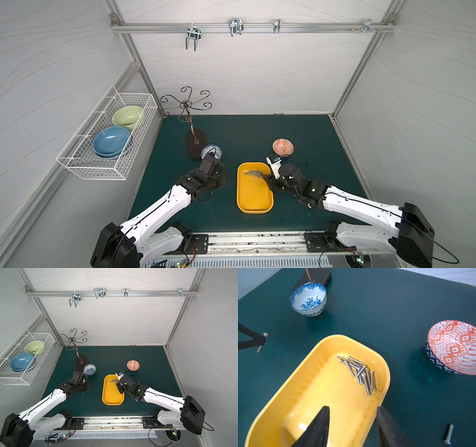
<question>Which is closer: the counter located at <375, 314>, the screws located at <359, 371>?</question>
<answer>The screws</answer>
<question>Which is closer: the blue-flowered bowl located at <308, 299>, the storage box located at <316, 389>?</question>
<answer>The storage box</answer>
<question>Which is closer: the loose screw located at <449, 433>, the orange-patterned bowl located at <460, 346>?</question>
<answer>The loose screw</answer>
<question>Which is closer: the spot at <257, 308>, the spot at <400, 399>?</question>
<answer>The spot at <400, 399></answer>
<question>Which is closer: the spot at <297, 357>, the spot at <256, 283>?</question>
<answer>The spot at <297, 357></answer>
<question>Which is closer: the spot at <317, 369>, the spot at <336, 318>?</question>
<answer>The spot at <317, 369></answer>
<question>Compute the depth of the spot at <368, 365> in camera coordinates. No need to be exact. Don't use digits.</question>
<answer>Ten inches</answer>
